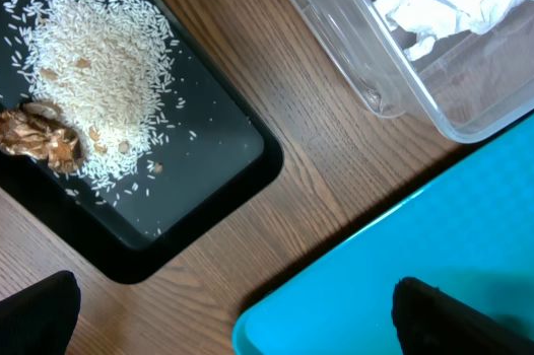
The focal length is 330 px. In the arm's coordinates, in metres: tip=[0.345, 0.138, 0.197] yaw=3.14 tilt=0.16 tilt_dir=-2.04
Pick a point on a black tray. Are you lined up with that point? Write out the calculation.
Black tray: at (221, 166)
Spot straight below the gripper: (221, 140)
Error right in the image ≈ 0.001 m
Error up in the image ≈ -0.024 m
Image right, in the arm's axes = (cos(yaw), sin(yaw)) = (cos(3.14), sin(3.14)) = (-1.000, 0.002)
Image up, in the arm's axes = (-sin(yaw), cos(yaw)) = (-0.002, -1.000)
Move = error right × image right + error up × image up = 0.001 × (-1.000, 0.002) + (-0.024) × (-0.002, -1.000) = (-0.001, 0.024) m
Target = tip + move = (0.345, 0.138) + (-0.001, 0.024) = (0.344, 0.162) m
Length of the move = √((-0.001)² + 0.024²) = 0.024 m
Lined up (within 0.02 m)? 0.024 ≥ 0.02, so no
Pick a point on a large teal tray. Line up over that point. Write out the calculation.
Large teal tray: at (467, 236)
Spot straight below the gripper: (221, 140)
Error right in the image ≈ 0.250 m
Error up in the image ≈ -0.101 m
Image right, in the arm's axes = (cos(yaw), sin(yaw)) = (cos(3.14), sin(3.14)) = (-1.000, 0.002)
Image up, in the arm's axes = (-sin(yaw), cos(yaw)) = (-0.002, -1.000)
Move = error right × image right + error up × image up = 0.250 × (-1.000, 0.002) + (-0.101) × (-0.002, -1.000) = (-0.250, 0.102) m
Target = tip + move = (0.345, 0.138) + (-0.250, 0.102) = (0.095, 0.240) m
Length of the move = √((-0.250)² + 0.102²) = 0.270 m
Lined up before moving (within 0.02 m)? 0.270 ≥ 0.02, so no
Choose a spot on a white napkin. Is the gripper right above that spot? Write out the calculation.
White napkin: at (434, 13)
Spot straight below the gripper: (221, 140)
Error right in the image ≈ 0.148 m
Error up in the image ≈ 0.099 m
Image right, in the arm's axes = (cos(yaw), sin(yaw)) = (cos(3.14), sin(3.14)) = (-1.000, 0.002)
Image up, in the arm's axes = (-sin(yaw), cos(yaw)) = (-0.002, -1.000)
Move = error right × image right + error up × image up = 0.148 × (-1.000, 0.002) + 0.099 × (-0.002, -1.000) = (-0.148, -0.099) m
Target = tip + move = (0.345, 0.138) + (-0.148, -0.099) = (0.197, 0.039) m
Length of the move = √((-0.148)² + (-0.099)²) = 0.178 m
Lined up (within 0.02 m)? 0.178 ≥ 0.02, so no
